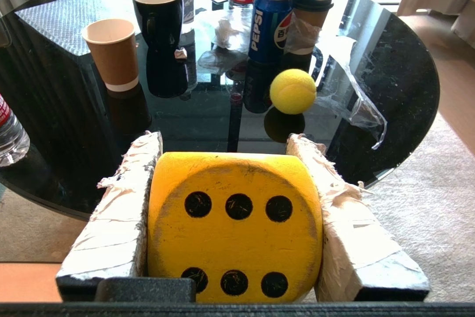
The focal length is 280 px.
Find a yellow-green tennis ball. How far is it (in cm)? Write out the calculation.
Position in the image: (293, 86)
Edge pixels: (269, 91), (316, 91)
Apparent size = 316 − 269 = 47 px
Real size ≈ 6.4 cm
Distance from the camera = focal length × real size ÷ apparent size = 280 × 6.4 ÷ 47 = 38.1 cm
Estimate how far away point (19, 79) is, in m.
0.503
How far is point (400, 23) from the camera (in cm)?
63.6
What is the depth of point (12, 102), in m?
0.464
